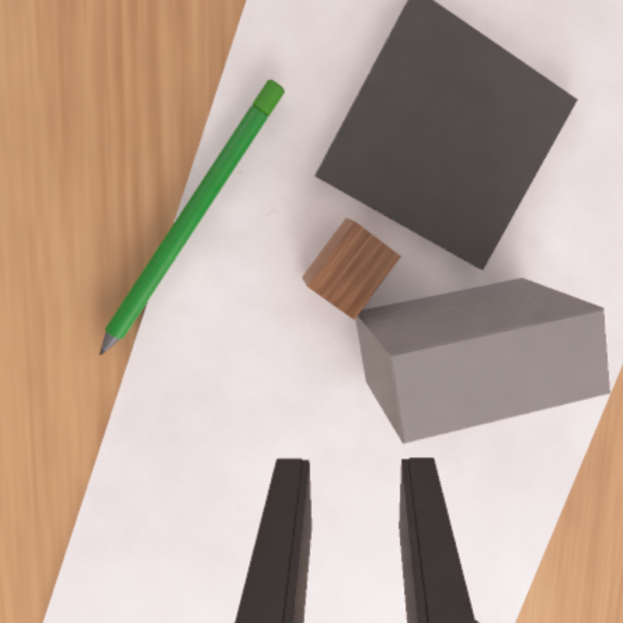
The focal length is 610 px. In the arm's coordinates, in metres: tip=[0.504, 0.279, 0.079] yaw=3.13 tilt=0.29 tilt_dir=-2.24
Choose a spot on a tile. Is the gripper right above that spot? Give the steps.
Tile: pixel (446, 132)
Going straight down, the gripper lands at: (296, 328)
Offset right in the image ≈ 0.071 m
Offset up in the image ≈ 0.091 m
Image right, in the arm's axes = (cos(yaw), sin(yaw)) = (cos(3.13), sin(3.13)) = (-1.000, 0.012)
Image up, in the arm's axes = (-sin(yaw), cos(yaw)) = (-0.012, -1.000)
Move = offset right * image right + offset up * image up = 0.071 * (-1.000, 0.012) + 0.091 * (-0.012, -1.000) = (-0.072, -0.090) m
Target = tip + move = (0.504, 0.279) + (-0.072, -0.090) = (0.432, 0.189) m
Distance to move = sqrt((-0.072)^2 + (-0.090)^2) = 0.115 m
Lined up (within 0.02 m)? 0.115 >= 0.02, so no
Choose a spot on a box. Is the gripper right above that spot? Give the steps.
Box: pixel (481, 355)
Going straight down, the gripper lands at: (296, 328)
Offset right in the image ≈ 0.064 m
Offset up in the image ≈ 0.005 m (measured in the arm's xy plane; from this camera angle, the point appears below the landing spot)
Image right, in the arm's axes = (cos(yaw), sin(yaw)) = (cos(3.13), sin(3.13)) = (-1.000, 0.012)
Image up, in the arm's axes = (-sin(yaw), cos(yaw)) = (-0.012, -1.000)
Move = offset right * image right + offset up * image up = 0.064 * (-1.000, 0.012) + 0.005 * (-0.012, -1.000) = (-0.064, -0.004) m
Target = tip + move = (0.504, 0.279) + (-0.064, -0.004) = (0.440, 0.275) m
Distance to move = sqrt((-0.064)^2 + (-0.004)^2) = 0.064 m
Lined up (within 0.02 m)? 0.064 >= 0.02, so no
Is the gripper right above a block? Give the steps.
Block: pixel (350, 268)
Going straight down, the gripper lands at: (296, 328)
Offset right in the image ≈ 0.022 m
Offset up in the image ≈ 0.032 m
Image right, in the arm's axes = (cos(yaw), sin(yaw)) = (cos(3.13), sin(3.13)) = (-1.000, 0.012)
Image up, in the arm's axes = (-sin(yaw), cos(yaw)) = (-0.012, -1.000)
Move = offset right * image right + offset up * image up = 0.022 * (-1.000, 0.012) + 0.032 * (-0.012, -1.000) = (-0.022, -0.032) m
Target = tip + move = (0.504, 0.279) + (-0.022, -0.032) = (0.482, 0.247) m
Distance to move = sqrt((-0.022)^2 + (-0.032)^2) = 0.039 m
Lined up (within 0.02 m)? 0.039 >= 0.02, so no
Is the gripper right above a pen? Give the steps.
Pen: pixel (192, 213)
Going straight down, the gripper lands at: (296, 328)
Offset right in the image ≈ -0.045 m
Offset up in the image ≈ 0.055 m
Image right, in the arm's axes = (cos(yaw), sin(yaw)) = (cos(3.13), sin(3.13)) = (-1.000, 0.012)
Image up, in the arm's axes = (-sin(yaw), cos(yaw)) = (-0.012, -1.000)
Move = offset right * image right + offset up * image up = -0.045 * (-1.000, 0.012) + 0.055 * (-0.012, -1.000) = (0.044, -0.056) m
Target = tip + move = (0.504, 0.279) + (0.044, -0.056) = (0.548, 0.223) m
Distance to move = sqrt(0.044^2 + (-0.056)^2) = 0.071 m
Lined up (within 0.02 m)? 0.071 >= 0.02, so no
